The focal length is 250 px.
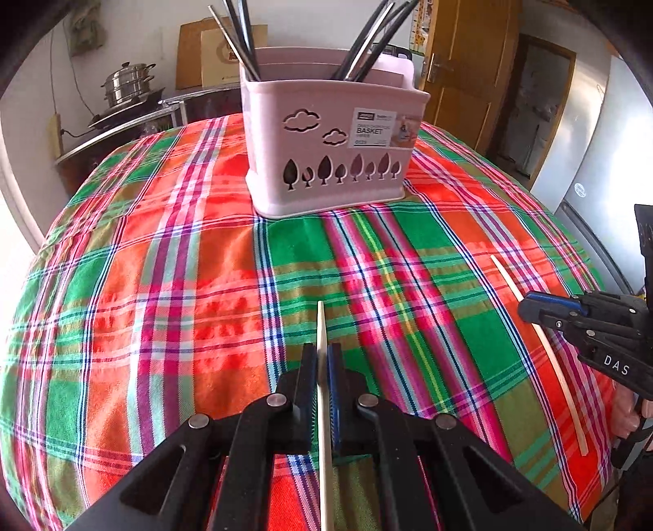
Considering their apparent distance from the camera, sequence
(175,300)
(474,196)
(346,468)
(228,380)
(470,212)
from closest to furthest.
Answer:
1. (346,468)
2. (228,380)
3. (175,300)
4. (470,212)
5. (474,196)

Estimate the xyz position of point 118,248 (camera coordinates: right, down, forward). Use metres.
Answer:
(-0.176, -0.032, 0.160)

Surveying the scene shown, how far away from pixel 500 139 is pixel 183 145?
3.505 metres

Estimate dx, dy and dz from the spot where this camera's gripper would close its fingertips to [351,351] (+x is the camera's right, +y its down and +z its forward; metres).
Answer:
(0.015, 0.000, 0.001)

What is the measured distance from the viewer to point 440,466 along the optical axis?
51 mm

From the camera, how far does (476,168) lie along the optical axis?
12.78 inches

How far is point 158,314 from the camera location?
5.14 inches

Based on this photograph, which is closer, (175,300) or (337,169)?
(175,300)

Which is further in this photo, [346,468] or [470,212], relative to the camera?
[470,212]

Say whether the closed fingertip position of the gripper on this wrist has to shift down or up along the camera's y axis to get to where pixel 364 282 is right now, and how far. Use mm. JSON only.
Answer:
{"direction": "up", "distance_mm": 37}

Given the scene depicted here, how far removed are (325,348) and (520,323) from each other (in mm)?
152

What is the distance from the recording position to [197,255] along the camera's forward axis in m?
0.161

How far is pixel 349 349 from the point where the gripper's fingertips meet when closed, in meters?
0.014

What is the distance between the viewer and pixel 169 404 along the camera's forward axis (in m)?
0.101

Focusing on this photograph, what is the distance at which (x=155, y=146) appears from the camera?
0.315 m

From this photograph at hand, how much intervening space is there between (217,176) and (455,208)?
0.831 feet

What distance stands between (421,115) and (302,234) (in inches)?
5.71

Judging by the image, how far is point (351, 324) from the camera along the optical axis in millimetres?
142

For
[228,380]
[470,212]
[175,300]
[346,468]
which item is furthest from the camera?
[470,212]

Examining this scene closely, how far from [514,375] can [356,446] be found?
13.1 centimetres

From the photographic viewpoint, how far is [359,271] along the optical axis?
0.165 metres

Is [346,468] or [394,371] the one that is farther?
[394,371]

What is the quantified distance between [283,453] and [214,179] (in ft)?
0.819

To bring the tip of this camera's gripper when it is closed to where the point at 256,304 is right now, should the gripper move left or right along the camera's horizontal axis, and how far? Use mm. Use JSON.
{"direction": "left", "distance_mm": 40}

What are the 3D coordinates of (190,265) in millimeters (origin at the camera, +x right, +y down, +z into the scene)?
(-92, -14, 156)

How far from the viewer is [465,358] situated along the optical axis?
13.1 cm

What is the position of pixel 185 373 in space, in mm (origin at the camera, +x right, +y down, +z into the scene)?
(-74, 46, 113)
